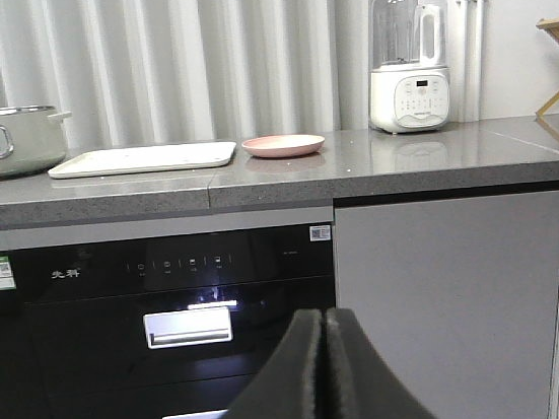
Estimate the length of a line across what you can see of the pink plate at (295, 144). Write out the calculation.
True size ≈ 17.6 cm
Edge pixels: (246, 149), (323, 142)
Size in the image = √((323 − 246)² + (149 − 142)²) = 77 px
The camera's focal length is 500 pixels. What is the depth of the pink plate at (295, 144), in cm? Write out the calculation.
Depth = focal length × true size / size in the image = 500 × 17.6 / 77 = 114.3 cm
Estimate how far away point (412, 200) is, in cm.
97.1
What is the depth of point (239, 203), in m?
0.928
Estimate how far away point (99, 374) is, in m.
1.022
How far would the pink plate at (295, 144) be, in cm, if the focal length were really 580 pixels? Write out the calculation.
Depth = focal length × true size / size in the image = 580 × 17.6 / 77 = 132.6 cm
